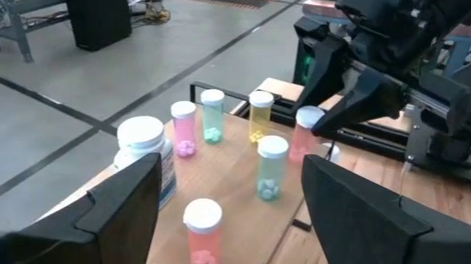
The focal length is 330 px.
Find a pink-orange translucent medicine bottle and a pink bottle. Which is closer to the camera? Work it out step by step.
Pink-orange translucent medicine bottle: at (202, 211), depth ≈ 22.7 cm
Pink bottle: at (305, 141), depth ≈ 34.9 cm
Comparison: 22.7 < 34.9
Closer to the camera: pink-orange translucent medicine bottle
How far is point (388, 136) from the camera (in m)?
0.62
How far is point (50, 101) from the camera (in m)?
2.42
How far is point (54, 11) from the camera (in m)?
3.76
